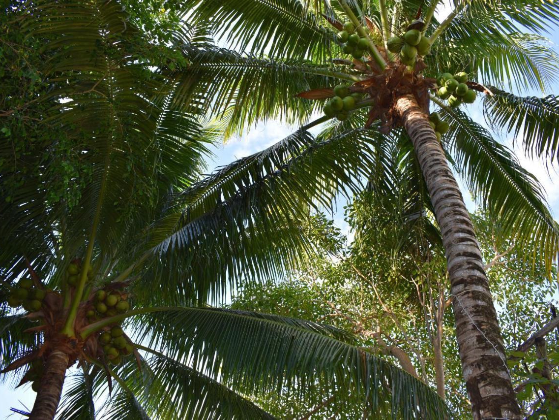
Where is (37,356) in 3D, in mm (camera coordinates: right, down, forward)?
(-2563, 1544, 5816)

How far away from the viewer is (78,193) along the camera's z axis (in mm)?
4795

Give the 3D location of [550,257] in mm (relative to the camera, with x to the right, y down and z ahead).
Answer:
(3413, 595, 6948)

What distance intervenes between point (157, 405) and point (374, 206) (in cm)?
411

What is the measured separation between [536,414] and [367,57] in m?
4.80

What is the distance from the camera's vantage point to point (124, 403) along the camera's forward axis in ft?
22.7

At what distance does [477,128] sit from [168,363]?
5146 mm

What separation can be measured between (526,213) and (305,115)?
346 cm

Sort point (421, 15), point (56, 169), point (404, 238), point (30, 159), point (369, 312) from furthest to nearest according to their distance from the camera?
point (369, 312) → point (404, 238) → point (421, 15) → point (30, 159) → point (56, 169)

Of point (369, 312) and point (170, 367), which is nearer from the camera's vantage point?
point (170, 367)

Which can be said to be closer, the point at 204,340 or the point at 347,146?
the point at 204,340

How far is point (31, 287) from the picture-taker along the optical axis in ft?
20.4

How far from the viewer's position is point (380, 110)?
5921mm

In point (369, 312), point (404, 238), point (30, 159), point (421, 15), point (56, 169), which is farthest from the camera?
point (369, 312)

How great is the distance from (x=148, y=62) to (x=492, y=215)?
504cm

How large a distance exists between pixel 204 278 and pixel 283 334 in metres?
1.59

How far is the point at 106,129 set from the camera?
5.59m

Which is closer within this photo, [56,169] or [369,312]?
[56,169]

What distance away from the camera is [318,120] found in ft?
25.1

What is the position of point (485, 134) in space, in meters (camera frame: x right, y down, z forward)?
(2.82, -1.04, 7.54)

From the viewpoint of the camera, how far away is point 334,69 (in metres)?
6.78

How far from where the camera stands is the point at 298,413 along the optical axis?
9165 mm

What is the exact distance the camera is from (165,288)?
6769mm
